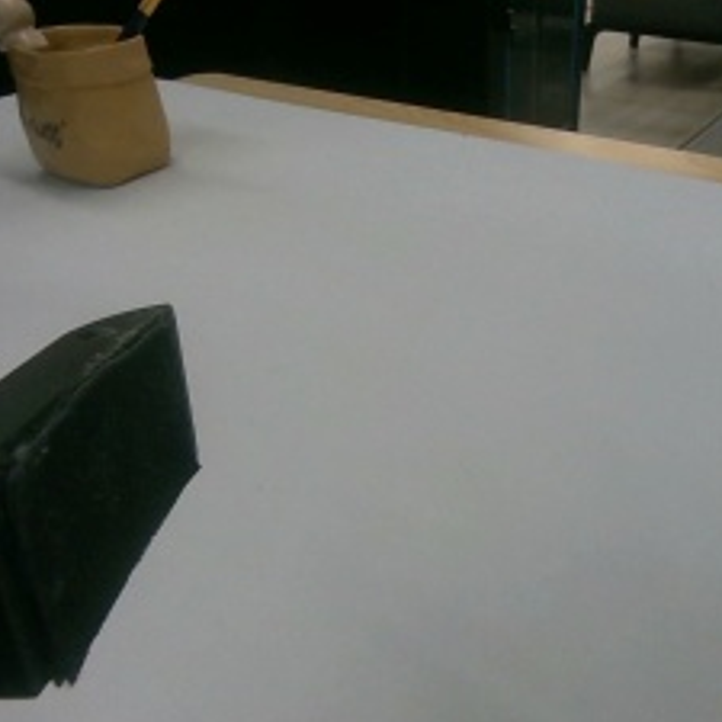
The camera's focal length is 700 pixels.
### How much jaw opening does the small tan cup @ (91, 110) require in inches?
3.1 inches

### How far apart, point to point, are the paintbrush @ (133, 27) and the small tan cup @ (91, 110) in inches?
2.2 inches

